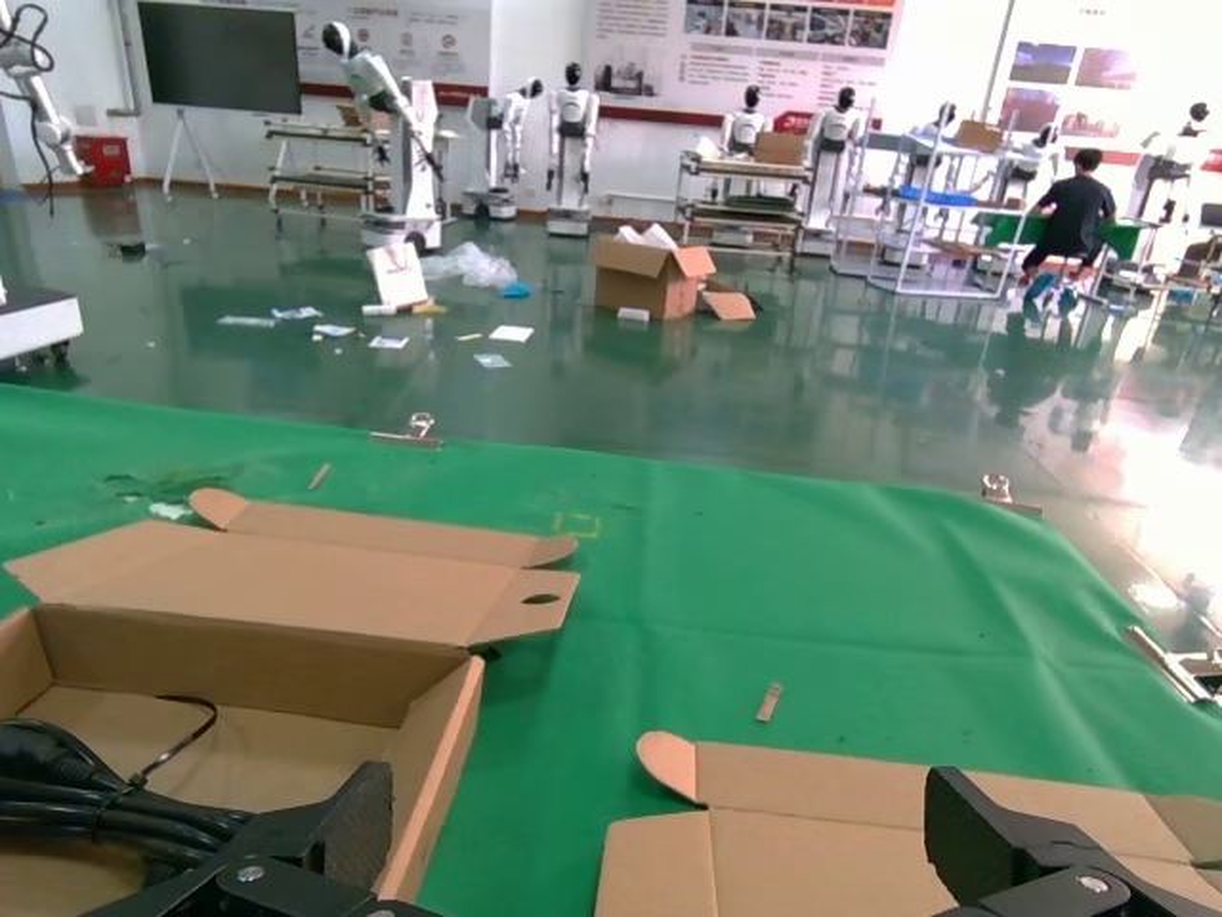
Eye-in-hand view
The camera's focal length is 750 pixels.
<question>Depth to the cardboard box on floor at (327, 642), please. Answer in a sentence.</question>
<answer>In this image, the depth of the cardboard box on floor at (327, 642) is roughly 15.5 inches.</answer>
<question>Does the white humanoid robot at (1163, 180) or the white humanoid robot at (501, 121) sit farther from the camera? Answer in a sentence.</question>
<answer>From the camera's viewpoint, the farther of the white humanoid robot at (1163, 180) and the white humanoid robot at (501, 121) is the white humanoid robot at (501, 121).</answer>
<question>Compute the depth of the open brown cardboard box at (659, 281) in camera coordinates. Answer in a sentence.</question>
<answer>The estimated depth of the open brown cardboard box at (659, 281) from the camera is 165.4 inches.</answer>
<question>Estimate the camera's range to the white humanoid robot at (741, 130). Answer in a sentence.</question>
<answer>The picture puts the white humanoid robot at (741, 130) at a depth of 222.2 inches.</answer>
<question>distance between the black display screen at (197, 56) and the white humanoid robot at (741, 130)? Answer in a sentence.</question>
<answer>The straight-line distance between the black display screen at (197, 56) and the white humanoid robot at (741, 130) is 168.7 inches.</answer>
